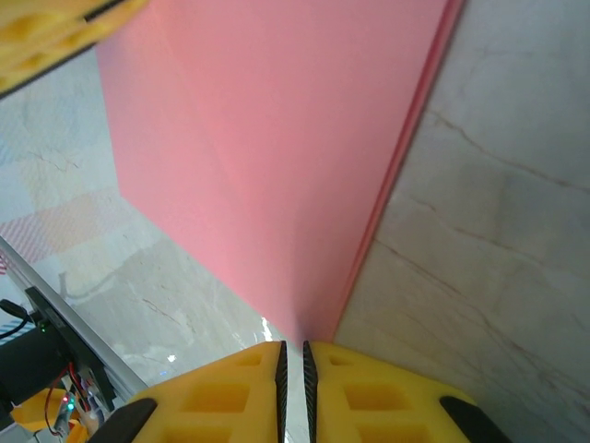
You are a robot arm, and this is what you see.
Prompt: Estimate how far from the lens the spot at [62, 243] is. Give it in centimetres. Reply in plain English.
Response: Somewhere near 23.9 cm.

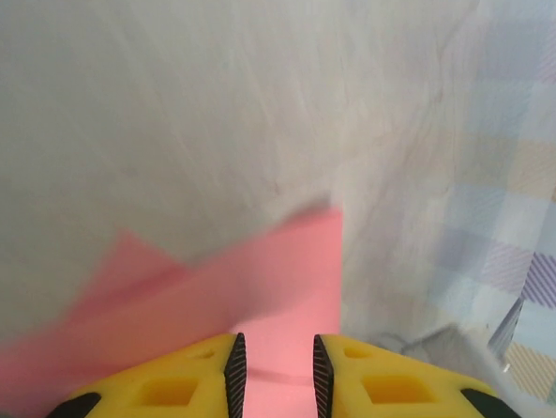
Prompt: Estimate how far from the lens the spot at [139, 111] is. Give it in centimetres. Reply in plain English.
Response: Somewhere near 6.2 cm.

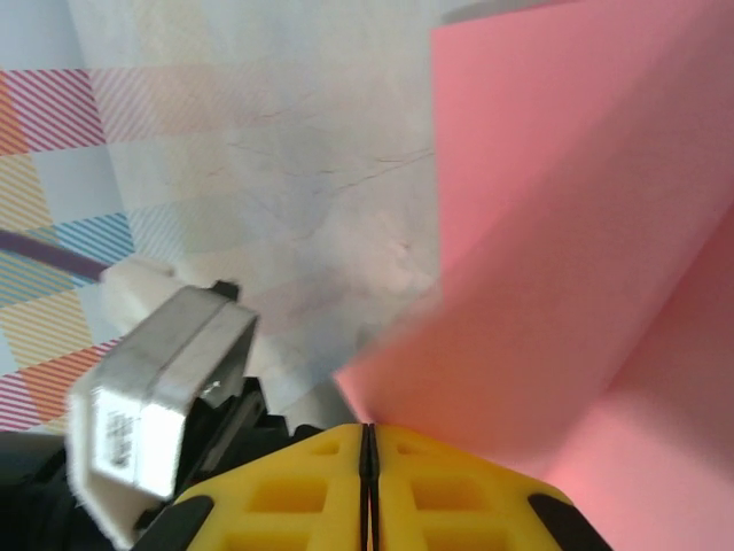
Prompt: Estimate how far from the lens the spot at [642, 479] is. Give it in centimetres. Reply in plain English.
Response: Somewhere near 9.3 cm.

